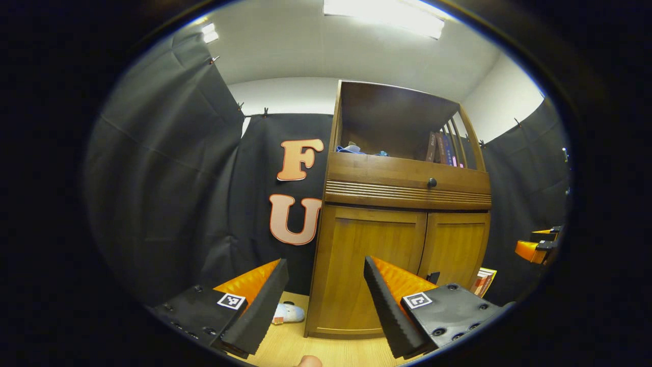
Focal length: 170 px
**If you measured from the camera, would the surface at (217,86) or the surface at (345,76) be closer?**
the surface at (217,86)

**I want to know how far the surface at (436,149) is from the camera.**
around 61.6 centimetres

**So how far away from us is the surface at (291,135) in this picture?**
around 108.0 centimetres

